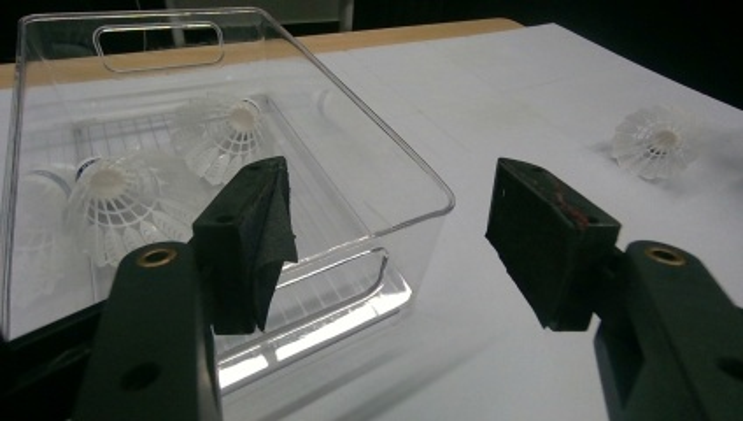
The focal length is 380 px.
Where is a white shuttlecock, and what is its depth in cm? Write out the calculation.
Location: (656, 139)
Endpoints: (643, 177), (670, 107)
Size in pixels = √((670 − 643)² + (177 − 107)²) = 75 px
Real size ≈ 6.4 cm
Distance from the camera = focal length × real size / size in pixels = 380 × 6.4 / 75 = 32.4 cm
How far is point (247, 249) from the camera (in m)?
0.08
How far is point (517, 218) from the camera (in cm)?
9.5
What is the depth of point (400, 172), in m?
0.20
